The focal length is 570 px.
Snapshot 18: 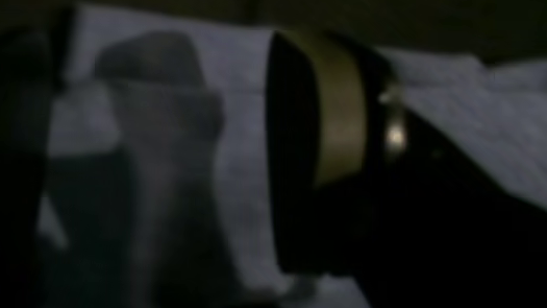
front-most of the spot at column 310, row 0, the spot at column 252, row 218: The spot at column 252, row 218.
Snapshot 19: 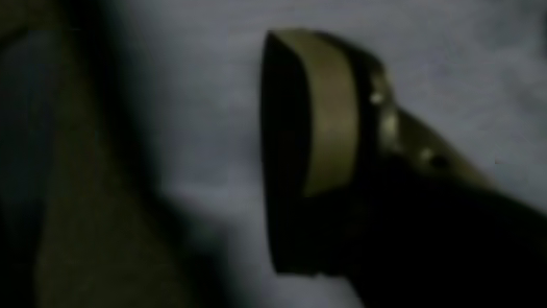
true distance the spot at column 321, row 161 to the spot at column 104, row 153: 13.3cm.
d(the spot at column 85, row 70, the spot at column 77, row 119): 1.9cm.
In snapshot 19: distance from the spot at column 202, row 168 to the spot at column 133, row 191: 2.7cm.
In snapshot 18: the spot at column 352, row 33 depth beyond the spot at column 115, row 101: 4.5cm.
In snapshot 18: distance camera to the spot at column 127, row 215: 14.3cm.
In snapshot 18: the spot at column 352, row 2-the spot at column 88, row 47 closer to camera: The spot at column 88, row 47.
